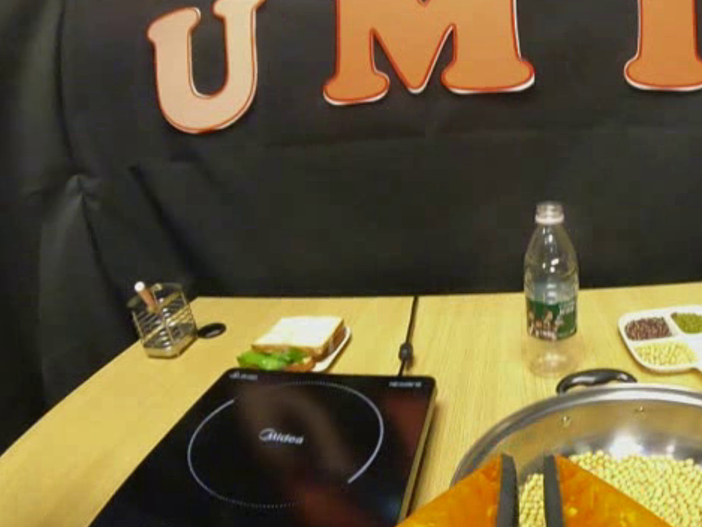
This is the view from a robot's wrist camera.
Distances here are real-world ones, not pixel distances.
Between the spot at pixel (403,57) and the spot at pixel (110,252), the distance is 818 millimeters.
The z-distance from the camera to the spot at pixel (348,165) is 827 millimeters.
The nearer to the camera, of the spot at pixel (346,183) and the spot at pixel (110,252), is the spot at pixel (346,183).
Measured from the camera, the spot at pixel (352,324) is 754 millimeters away.
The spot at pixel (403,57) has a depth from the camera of 731 millimeters.
